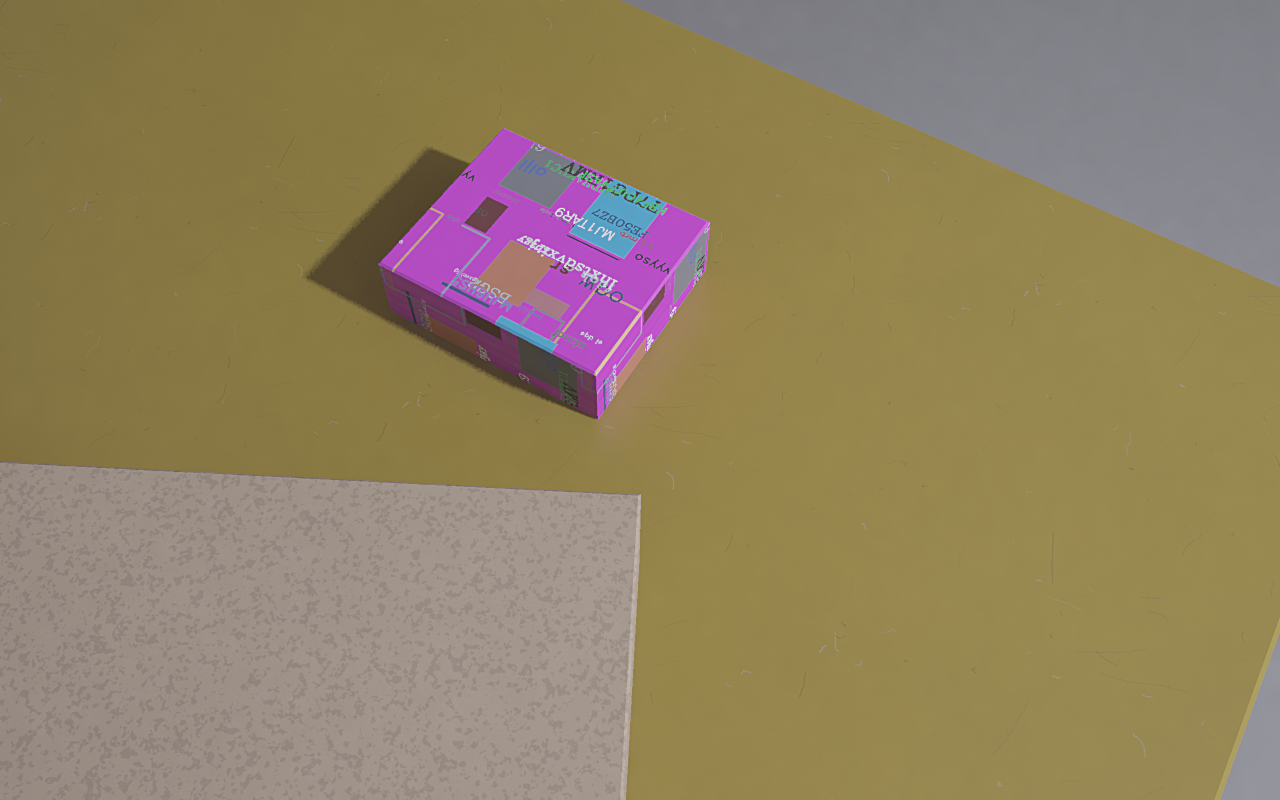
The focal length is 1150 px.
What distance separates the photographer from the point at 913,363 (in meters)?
0.401

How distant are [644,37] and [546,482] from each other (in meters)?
0.215

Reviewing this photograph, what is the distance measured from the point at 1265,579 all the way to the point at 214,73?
431 millimetres

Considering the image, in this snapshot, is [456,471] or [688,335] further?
[688,335]

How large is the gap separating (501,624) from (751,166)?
0.225 m

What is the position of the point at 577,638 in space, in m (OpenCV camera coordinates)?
(-0.016, 0.062, 0.299)

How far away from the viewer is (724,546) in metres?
0.363

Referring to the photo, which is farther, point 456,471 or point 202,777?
point 456,471

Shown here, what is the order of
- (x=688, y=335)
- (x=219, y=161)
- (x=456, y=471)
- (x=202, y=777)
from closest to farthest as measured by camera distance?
1. (x=202, y=777)
2. (x=456, y=471)
3. (x=688, y=335)
4. (x=219, y=161)

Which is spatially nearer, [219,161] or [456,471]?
[456,471]

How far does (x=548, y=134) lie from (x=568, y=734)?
0.255 metres

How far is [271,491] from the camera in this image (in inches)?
12.63

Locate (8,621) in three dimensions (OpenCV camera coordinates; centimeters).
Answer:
(-16.5, 5.8, 30.0)

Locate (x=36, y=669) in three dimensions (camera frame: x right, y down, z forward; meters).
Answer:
(-0.154, 0.069, 0.293)

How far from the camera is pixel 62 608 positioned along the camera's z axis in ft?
0.991

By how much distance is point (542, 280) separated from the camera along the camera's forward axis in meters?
0.382

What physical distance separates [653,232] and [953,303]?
113 millimetres

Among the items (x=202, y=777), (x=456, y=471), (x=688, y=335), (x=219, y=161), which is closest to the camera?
(x=202, y=777)

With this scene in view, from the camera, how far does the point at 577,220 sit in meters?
0.396

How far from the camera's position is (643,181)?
444 millimetres

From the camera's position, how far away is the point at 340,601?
0.304 metres

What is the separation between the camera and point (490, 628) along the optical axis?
0.300m

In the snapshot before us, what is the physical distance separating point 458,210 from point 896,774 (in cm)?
23.0
